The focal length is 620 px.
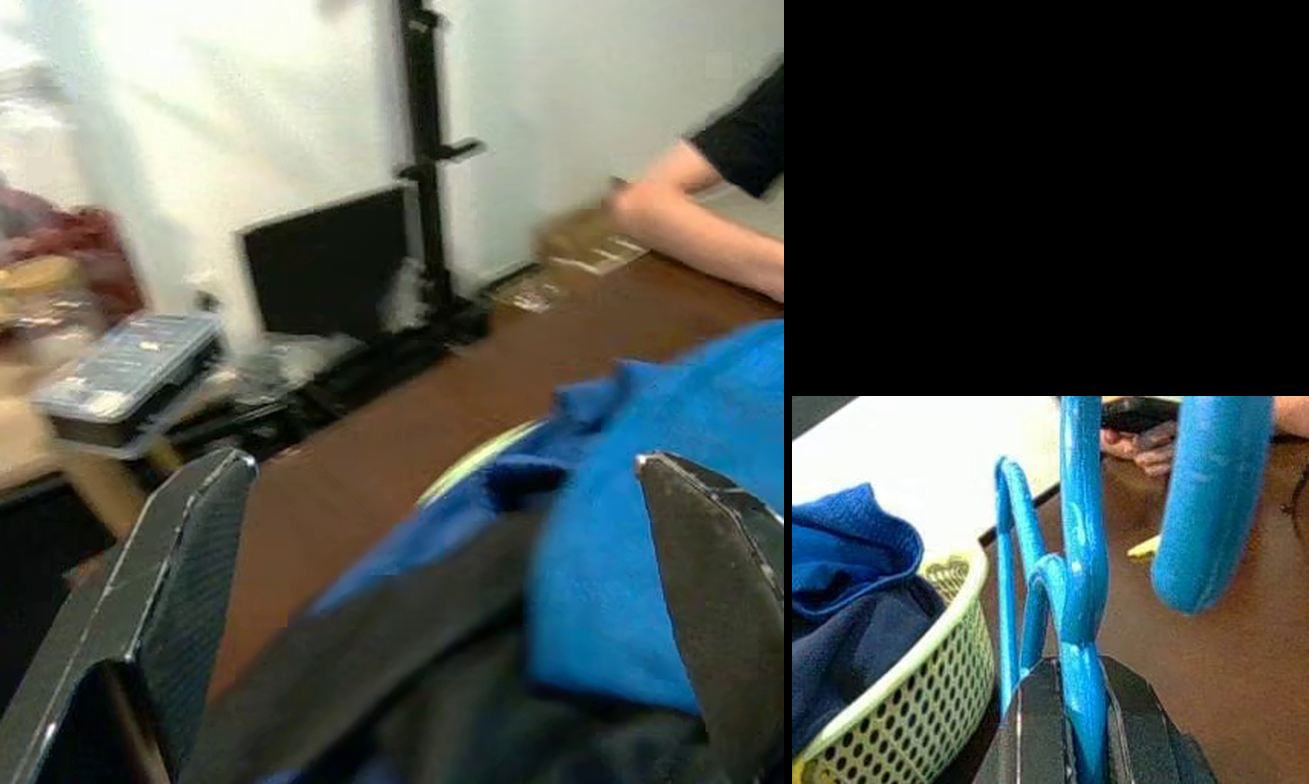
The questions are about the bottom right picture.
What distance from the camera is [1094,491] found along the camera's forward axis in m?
0.09

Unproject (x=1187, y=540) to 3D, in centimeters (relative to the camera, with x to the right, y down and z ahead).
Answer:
(1.3, -0.5, 6.2)

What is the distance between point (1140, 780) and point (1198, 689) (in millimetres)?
253

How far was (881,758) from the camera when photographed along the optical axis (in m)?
0.34

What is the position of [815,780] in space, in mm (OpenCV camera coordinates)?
(-120, 97, 311)

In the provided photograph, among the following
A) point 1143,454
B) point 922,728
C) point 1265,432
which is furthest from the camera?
point 1143,454

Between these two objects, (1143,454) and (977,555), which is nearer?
(977,555)

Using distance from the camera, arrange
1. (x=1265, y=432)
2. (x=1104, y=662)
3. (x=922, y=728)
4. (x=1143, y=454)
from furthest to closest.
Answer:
(x=1143, y=454) > (x=922, y=728) > (x=1104, y=662) > (x=1265, y=432)

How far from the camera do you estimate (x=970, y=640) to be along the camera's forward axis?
0.39 meters

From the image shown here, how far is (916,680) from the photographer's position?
342 mm

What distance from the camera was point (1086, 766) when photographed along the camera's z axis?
8.1 centimetres

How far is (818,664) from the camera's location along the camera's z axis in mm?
323

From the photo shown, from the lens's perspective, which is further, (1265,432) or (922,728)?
(922,728)

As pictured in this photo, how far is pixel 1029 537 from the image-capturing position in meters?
0.14

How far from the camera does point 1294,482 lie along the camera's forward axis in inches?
18.59

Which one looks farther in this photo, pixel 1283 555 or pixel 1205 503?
pixel 1283 555

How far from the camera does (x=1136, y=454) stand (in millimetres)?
650

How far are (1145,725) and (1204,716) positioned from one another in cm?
22.7

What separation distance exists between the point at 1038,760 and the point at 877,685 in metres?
0.26

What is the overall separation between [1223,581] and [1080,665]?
0.03m

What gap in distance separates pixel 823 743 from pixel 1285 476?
1.260ft

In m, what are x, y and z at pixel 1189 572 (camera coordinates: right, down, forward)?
(0.014, -0.002, 0.064)

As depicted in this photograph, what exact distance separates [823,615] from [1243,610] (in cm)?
23.9
